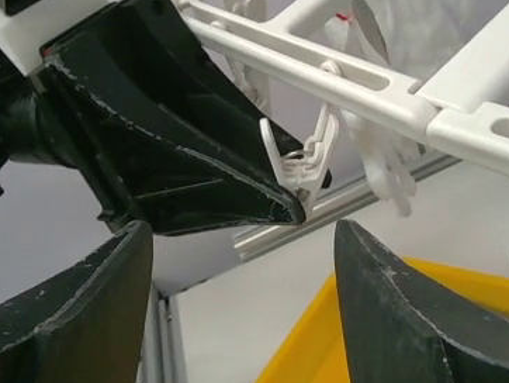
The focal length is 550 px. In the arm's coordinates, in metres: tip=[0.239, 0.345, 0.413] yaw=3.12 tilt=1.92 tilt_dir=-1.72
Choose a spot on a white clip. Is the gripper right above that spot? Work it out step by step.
White clip: pixel (300, 171)
Where the gripper would land: below the picture
Offset right in the picture ≈ 0.012 m
Offset up in the picture ≈ 0.080 m
Picture right, in the arm's axes = (cos(yaw), sin(yaw)) = (cos(3.12), sin(3.12)) = (-1.000, 0.022)
Picture up, in the arm's axes = (-sin(yaw), cos(yaw)) = (-0.022, -1.000)
Move = offset right × picture right + offset up × picture up = 0.012 × (-1.000, 0.022) + 0.080 × (-0.022, -1.000) = (-0.014, -0.080) m
New position = tip + move = (0.239, 0.345) + (-0.014, -0.080) = (0.225, 0.265) m
Distance to move = √((-0.014)² + (-0.080)²) = 0.081 m
Lined up (within 0.02 m)? 0.081 ≥ 0.02, so no
